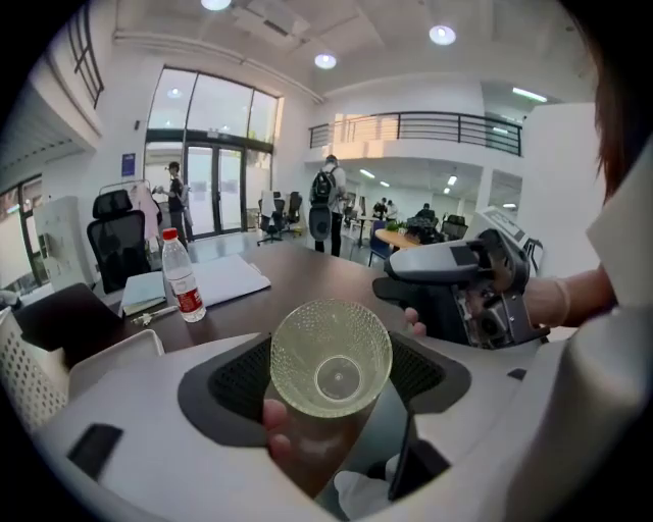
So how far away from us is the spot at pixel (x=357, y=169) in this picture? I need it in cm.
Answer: about 485.9 centimetres
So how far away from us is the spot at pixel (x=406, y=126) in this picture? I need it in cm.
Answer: about 291.1 centimetres
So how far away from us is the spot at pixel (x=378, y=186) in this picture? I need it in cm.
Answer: about 521.5 centimetres
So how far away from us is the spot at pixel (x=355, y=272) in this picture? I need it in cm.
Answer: about 63.0 centimetres
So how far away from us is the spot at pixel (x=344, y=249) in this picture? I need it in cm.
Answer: about 352.2 centimetres
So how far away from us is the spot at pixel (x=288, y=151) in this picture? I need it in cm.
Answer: about 408.7 centimetres
